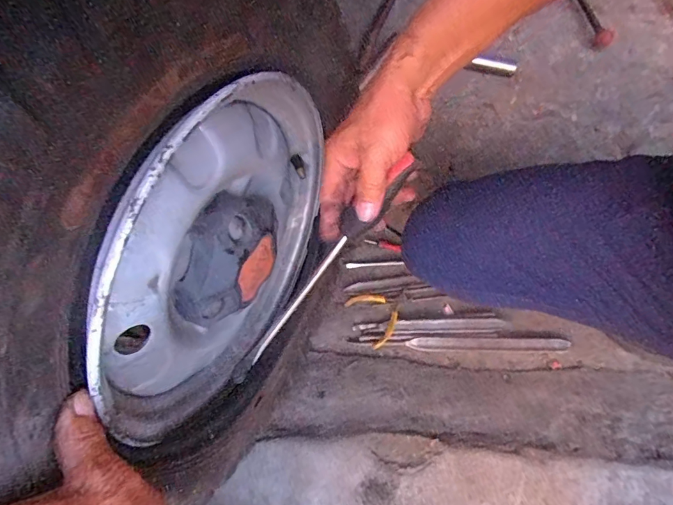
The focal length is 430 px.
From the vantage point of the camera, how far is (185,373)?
1.287 ft

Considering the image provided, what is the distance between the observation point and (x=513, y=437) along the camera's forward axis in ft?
1.723

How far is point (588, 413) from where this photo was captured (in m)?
0.550

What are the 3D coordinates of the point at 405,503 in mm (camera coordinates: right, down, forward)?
(79, 289, 490)

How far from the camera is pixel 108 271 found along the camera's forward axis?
22.9cm

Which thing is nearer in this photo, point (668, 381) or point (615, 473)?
point (615, 473)

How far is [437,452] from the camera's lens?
1.677 feet

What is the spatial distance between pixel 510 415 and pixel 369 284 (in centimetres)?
26.2

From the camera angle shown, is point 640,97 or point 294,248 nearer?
point 294,248

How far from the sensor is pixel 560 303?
1.415ft

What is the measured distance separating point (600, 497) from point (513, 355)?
0.613 ft

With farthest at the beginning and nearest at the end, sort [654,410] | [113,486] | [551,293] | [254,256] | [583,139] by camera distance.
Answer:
[583,139] → [654,410] → [551,293] → [254,256] → [113,486]

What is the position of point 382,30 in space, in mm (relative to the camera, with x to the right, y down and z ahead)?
(97, -467, 895)

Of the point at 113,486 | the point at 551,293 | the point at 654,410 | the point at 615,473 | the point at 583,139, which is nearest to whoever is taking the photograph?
the point at 113,486

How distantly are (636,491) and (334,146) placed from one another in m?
0.519

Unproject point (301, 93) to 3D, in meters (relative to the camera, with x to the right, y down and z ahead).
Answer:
(-0.030, -0.138, 0.368)

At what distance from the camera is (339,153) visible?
352 mm

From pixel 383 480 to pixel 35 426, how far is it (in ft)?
1.290

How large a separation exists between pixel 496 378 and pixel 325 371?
0.786 feet

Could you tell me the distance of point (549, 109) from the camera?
784 millimetres

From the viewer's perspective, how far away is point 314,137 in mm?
441

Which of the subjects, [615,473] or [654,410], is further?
[654,410]

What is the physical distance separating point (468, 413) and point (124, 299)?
1.475ft
